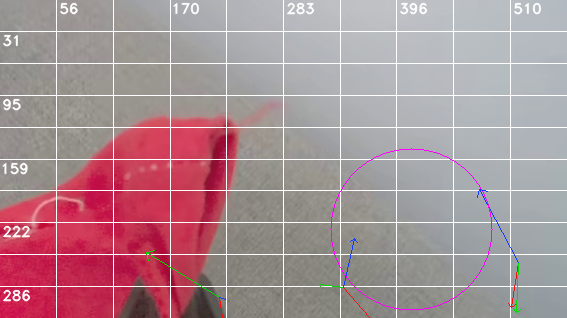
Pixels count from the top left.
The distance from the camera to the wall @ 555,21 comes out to 335 mm.
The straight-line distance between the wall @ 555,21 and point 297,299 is 212 mm.
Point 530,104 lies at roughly 382 mm from the camera.
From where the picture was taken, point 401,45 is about 399 mm away.
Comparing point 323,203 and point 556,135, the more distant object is point 556,135.
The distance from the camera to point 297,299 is 256 mm.
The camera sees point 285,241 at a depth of 270 mm.
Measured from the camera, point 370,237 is 291 mm away.
